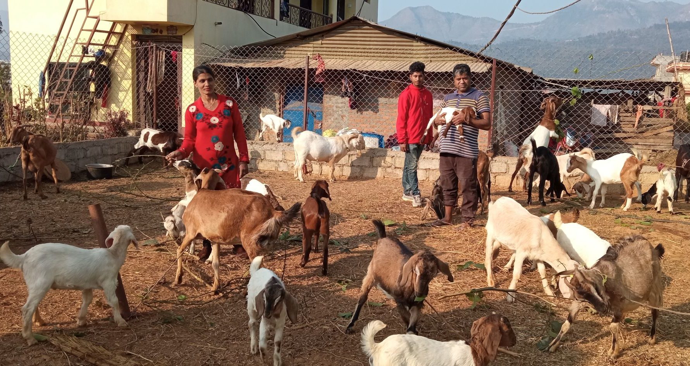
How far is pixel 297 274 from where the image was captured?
590cm

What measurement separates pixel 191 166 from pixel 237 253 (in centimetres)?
120

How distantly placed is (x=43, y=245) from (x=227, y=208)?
1.48 metres

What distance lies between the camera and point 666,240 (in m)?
7.52

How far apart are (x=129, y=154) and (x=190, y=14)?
4.49m

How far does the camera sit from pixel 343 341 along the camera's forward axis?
14.5 feet

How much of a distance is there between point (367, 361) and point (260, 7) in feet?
56.7

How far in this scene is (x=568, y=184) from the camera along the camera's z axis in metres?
11.6

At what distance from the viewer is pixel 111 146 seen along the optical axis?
1277 centimetres

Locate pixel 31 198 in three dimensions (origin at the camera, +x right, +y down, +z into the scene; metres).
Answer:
(-5.19, 0.26, 9.23)

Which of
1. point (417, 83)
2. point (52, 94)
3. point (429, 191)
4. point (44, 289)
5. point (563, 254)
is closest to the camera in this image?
point (44, 289)

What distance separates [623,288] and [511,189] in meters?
7.26

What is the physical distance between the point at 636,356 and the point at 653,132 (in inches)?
648

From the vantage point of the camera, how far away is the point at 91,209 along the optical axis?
456 centimetres

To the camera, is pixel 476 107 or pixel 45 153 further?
pixel 45 153

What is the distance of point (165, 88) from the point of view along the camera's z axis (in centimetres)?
1575

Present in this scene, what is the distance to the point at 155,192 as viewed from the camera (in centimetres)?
1023

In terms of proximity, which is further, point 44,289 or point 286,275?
point 286,275

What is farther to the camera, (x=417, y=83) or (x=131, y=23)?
(x=131, y=23)

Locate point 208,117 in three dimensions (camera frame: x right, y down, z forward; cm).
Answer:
(-147, -70, 602)

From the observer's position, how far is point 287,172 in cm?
1298

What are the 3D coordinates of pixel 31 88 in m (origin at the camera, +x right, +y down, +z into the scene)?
(-8.99, -2.70, 16.02)

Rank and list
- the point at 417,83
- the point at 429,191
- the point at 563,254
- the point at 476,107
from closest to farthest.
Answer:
the point at 563,254 < the point at 476,107 < the point at 417,83 < the point at 429,191
